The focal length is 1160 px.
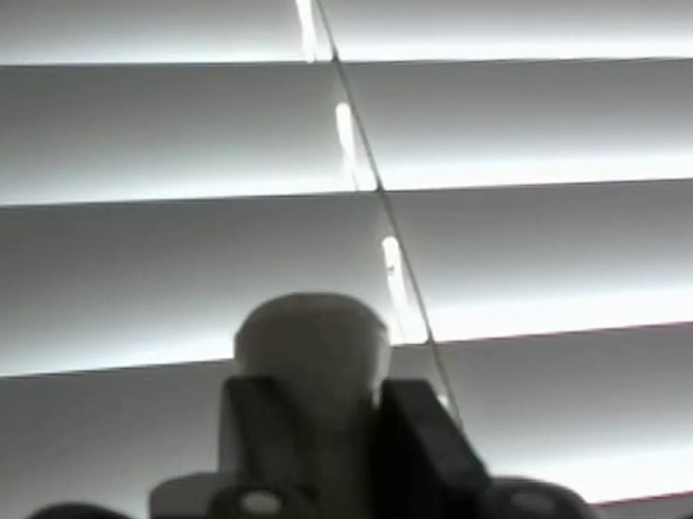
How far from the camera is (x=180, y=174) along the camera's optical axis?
0.936 ft

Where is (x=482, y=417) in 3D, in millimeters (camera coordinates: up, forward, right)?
(-37, 277, 30)

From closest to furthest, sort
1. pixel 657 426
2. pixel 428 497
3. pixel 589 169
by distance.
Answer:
1. pixel 428 497
2. pixel 657 426
3. pixel 589 169

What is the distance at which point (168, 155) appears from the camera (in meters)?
0.29

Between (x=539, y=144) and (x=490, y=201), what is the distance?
0.03 m

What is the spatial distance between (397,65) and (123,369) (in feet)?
0.42

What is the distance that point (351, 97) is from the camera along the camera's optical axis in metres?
0.32

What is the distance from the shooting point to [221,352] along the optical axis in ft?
0.86

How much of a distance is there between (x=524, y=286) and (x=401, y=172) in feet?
0.14

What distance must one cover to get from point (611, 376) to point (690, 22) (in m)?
0.14

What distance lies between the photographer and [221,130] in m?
0.30

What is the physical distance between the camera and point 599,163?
0.34m

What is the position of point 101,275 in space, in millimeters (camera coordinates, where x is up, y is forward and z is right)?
(-3, 260, -56)

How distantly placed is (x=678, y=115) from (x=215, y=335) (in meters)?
0.17

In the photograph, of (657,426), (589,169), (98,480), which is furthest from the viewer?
(589,169)

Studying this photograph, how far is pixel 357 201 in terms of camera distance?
29.9cm

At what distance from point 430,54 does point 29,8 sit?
0.11 meters

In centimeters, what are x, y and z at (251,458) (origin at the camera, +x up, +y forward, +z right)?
(-2.4, 14.1, -1.2)

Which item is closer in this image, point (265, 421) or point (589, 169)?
point (265, 421)

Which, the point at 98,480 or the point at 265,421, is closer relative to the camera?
the point at 265,421

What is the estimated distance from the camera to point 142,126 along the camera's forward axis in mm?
289

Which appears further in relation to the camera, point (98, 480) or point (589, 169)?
point (589, 169)

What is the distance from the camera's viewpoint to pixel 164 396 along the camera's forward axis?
0.816 feet
